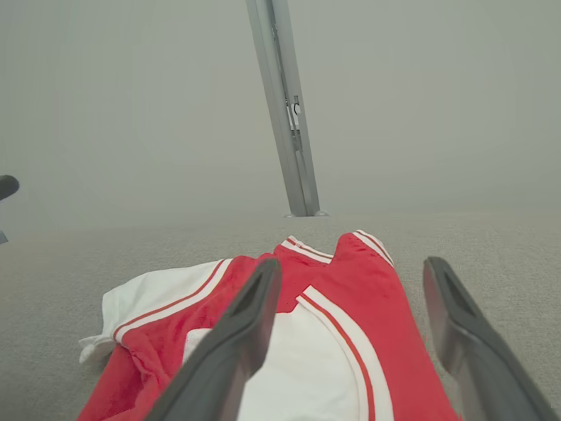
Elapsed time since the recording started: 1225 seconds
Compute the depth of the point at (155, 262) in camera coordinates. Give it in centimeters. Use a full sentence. Along the camera's viewing axis, the point at (155, 262) is 42.9 centimetres out.
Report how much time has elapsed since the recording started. 1225 seconds
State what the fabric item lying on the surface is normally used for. Wearing as clothing
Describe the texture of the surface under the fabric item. Fine grey speckles
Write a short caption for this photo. A red and white garment lies on a grey speckled surface between two gripper fingers.
